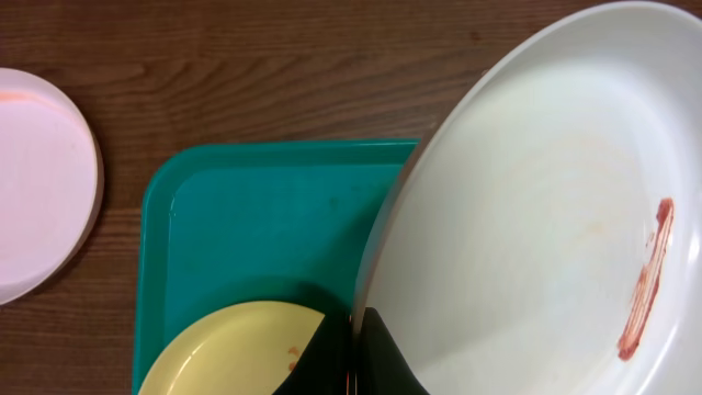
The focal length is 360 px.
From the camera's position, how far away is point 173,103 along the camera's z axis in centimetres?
29.0

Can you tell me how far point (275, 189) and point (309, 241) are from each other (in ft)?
0.16

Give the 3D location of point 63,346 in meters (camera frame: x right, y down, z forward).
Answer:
(-0.220, 0.112, 0.267)

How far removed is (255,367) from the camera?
0.25 m

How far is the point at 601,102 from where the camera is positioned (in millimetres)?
120

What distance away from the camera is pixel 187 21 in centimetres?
30.0

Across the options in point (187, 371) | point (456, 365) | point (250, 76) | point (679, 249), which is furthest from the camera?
point (250, 76)

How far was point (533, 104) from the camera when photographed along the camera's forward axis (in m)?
0.11

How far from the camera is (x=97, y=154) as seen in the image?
26.6 centimetres

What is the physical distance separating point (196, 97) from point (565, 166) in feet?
0.89

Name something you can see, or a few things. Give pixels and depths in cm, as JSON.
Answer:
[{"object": "smeared white plate", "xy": [527, 221], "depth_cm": 11.7}]

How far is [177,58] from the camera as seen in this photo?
295 mm

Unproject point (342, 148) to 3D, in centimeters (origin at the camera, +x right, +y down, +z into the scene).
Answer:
(-0.7, -3.7, 26.9)

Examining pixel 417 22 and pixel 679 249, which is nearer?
pixel 679 249

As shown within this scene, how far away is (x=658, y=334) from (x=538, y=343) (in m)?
0.06

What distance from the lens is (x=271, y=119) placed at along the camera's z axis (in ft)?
0.94

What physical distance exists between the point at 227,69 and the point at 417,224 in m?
0.25

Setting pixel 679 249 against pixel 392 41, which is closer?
pixel 679 249
